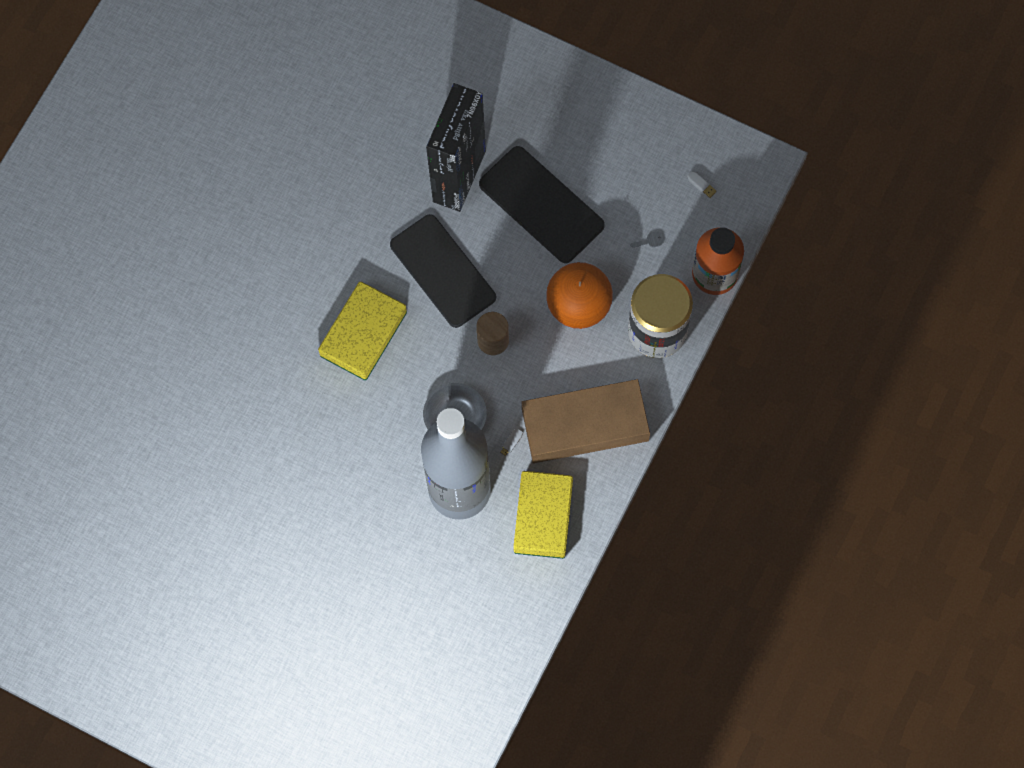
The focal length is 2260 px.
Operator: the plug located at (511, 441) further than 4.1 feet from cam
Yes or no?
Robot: yes
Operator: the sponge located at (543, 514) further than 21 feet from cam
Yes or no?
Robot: no
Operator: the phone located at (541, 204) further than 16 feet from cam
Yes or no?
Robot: no
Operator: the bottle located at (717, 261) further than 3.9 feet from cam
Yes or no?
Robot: yes
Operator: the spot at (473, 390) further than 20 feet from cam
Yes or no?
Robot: no
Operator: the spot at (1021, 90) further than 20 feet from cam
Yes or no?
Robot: no
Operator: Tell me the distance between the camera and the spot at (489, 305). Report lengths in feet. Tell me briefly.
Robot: About 9.3 feet.
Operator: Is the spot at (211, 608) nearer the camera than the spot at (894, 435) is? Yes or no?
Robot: yes
